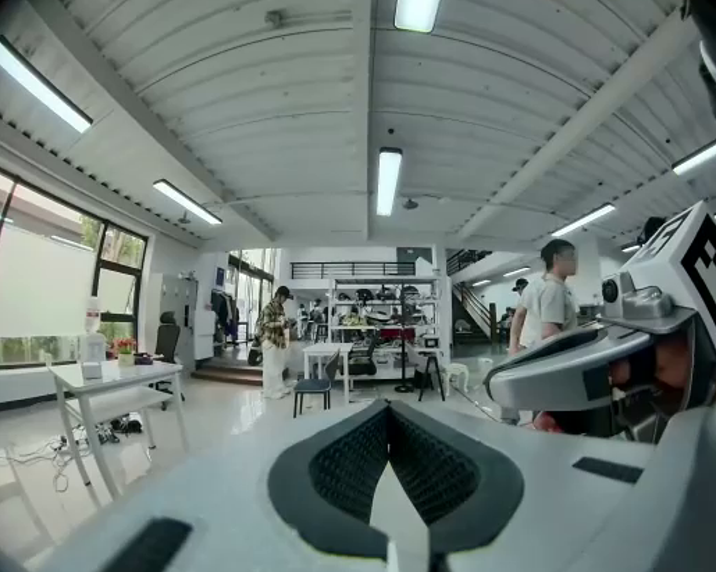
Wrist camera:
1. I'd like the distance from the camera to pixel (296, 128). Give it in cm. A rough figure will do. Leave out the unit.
177
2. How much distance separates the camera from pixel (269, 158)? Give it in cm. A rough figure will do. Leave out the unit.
218
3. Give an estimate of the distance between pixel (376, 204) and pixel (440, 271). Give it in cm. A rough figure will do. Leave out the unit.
167
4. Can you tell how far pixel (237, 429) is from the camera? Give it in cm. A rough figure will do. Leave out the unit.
179
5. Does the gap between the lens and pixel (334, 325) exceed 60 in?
yes
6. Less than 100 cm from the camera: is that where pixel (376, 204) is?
no
